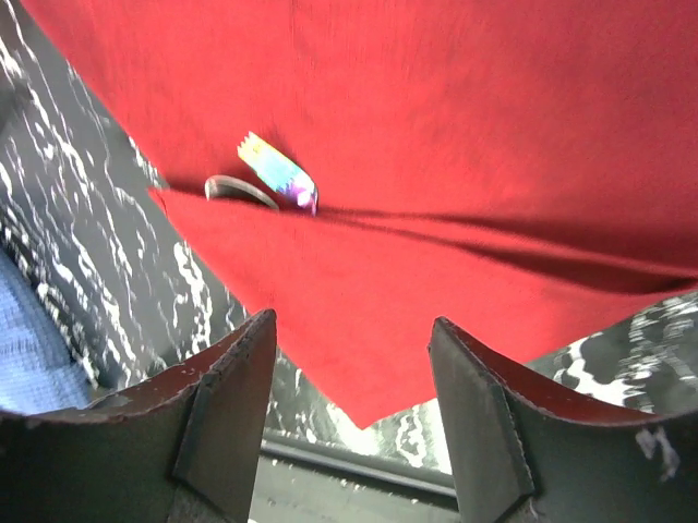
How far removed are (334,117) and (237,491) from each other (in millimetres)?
211

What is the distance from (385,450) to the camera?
0.363m

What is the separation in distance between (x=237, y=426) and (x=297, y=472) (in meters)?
0.381

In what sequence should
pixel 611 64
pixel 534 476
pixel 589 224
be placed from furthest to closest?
pixel 589 224
pixel 611 64
pixel 534 476

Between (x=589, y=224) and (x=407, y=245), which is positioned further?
(x=407, y=245)

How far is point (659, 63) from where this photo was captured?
0.581ft

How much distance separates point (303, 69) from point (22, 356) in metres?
0.537

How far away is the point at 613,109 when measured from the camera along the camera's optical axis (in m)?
0.190

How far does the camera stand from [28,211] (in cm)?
47.3

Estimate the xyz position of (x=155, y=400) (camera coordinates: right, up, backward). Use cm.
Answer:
(-3.5, -2.3, -7.4)

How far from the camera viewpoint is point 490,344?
26.6 centimetres

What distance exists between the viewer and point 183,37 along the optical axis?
0.929 ft

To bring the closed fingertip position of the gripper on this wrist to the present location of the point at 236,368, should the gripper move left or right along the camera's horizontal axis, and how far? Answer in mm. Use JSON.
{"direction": "left", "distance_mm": 26}

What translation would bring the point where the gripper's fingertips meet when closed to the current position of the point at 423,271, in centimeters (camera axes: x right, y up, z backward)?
(4.6, 1.6, -11.9)

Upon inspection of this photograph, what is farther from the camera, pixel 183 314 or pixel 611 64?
pixel 183 314

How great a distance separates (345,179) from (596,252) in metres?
0.148

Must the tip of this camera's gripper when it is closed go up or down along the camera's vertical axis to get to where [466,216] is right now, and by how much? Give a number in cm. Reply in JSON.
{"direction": "up", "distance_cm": 4.8}

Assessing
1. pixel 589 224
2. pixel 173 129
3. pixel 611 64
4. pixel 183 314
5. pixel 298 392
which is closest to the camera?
pixel 611 64

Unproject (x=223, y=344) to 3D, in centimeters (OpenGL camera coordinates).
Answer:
(-3.4, -2.1, -11.2)

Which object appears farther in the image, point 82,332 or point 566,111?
point 82,332

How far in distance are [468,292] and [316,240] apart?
0.105 meters

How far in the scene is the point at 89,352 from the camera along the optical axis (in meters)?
0.551

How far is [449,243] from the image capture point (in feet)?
0.828

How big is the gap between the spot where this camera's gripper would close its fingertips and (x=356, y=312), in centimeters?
15.3

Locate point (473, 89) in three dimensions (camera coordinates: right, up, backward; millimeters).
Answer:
(61, 89, -214)

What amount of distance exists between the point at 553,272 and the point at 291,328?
18.9 cm

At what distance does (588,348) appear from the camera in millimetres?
244
